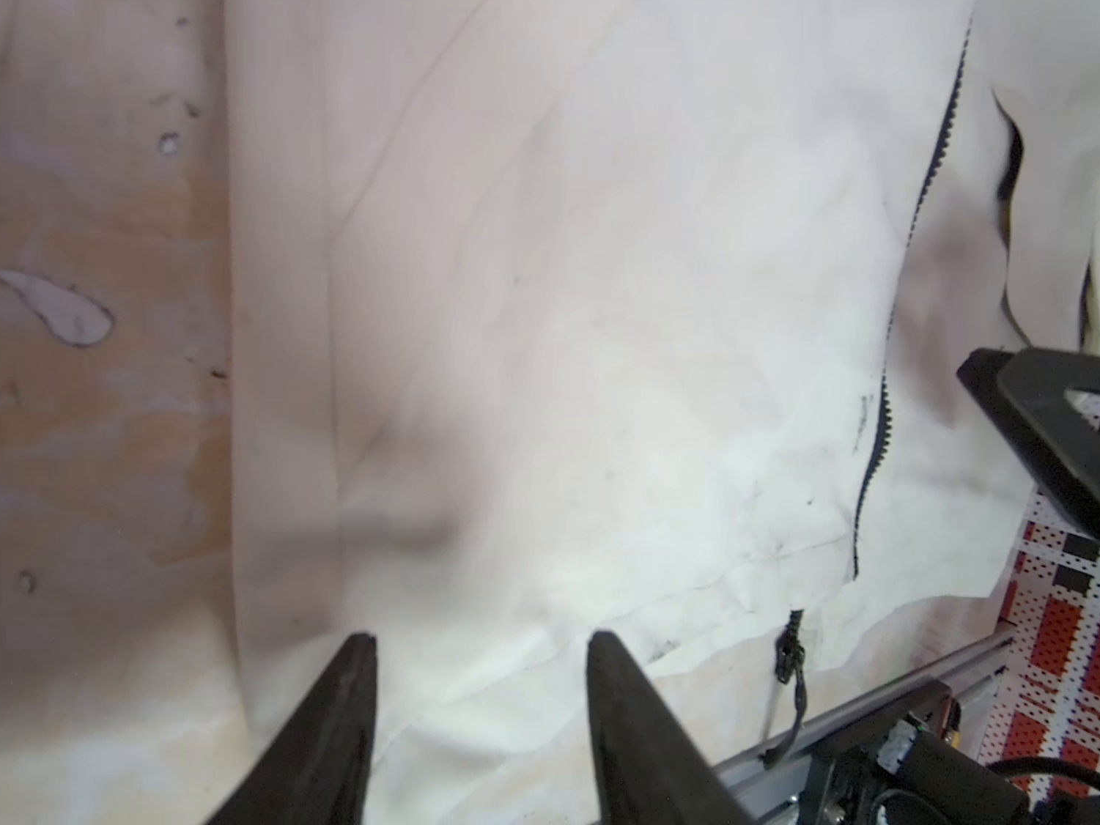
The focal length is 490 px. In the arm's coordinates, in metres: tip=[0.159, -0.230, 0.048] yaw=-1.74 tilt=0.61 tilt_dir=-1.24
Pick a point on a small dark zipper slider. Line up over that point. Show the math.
Small dark zipper slider: at (788, 657)
Spot straight below the gripper: (417, 585)
Gap right in the picture ≈ 0.187 m
Gap up in the picture ≈ -0.096 m
Picture right, in the arm's axes = (cos(yaw), sin(yaw)) = (cos(-1.74), sin(-1.74)) = (-0.168, -0.986)
Picture up, in the arm's axes = (-sin(yaw), cos(yaw)) = (0.986, -0.168)
Move = gap right × picture right + gap up × picture up = 0.187 × (-0.168, -0.986) + (-0.096) × (0.986, -0.168) = (-0.126, -0.168) m
Target = tip + move = (0.159, -0.230) + (-0.126, -0.168) = (0.033, -0.398) m
Length of the move = √((-0.126)² + (-0.168)²) = 0.210 m
Already lined up (within 0.02 m)? 0.210 ≥ 0.02, so no
